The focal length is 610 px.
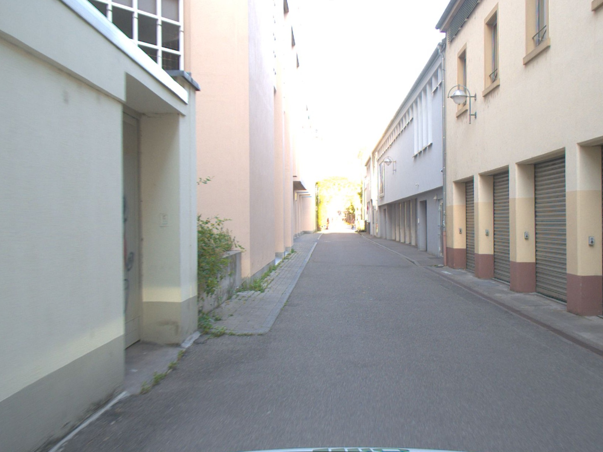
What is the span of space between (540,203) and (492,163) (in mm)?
2501

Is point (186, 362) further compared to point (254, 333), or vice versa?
point (254, 333)

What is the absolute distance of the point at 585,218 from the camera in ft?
34.0

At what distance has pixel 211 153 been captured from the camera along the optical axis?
13.2 m

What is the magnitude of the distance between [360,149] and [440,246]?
5111cm

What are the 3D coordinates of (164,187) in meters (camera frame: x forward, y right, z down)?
(7.33, -1.63, -0.44)

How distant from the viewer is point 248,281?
1313cm

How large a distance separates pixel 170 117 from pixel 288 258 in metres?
15.3

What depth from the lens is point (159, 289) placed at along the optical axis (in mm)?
7368

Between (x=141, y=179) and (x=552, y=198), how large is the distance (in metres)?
8.89

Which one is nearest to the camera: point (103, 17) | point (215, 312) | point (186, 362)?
point (103, 17)

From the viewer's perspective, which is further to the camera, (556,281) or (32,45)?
(556,281)

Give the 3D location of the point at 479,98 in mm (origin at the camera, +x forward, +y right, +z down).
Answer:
(17052, 5042, -3446)

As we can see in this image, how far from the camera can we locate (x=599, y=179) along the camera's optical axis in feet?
33.9

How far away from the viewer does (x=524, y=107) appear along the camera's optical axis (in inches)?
516

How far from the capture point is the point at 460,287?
14.5m

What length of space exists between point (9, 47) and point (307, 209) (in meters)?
62.1

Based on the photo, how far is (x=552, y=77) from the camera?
11.5 meters

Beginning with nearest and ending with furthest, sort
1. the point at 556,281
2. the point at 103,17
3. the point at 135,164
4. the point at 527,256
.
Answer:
1. the point at 103,17
2. the point at 135,164
3. the point at 556,281
4. the point at 527,256

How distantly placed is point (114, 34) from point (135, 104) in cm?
209

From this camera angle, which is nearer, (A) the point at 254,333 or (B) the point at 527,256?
(A) the point at 254,333

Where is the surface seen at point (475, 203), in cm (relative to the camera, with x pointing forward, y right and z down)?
(1749, 506, -62)

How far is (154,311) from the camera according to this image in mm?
7402
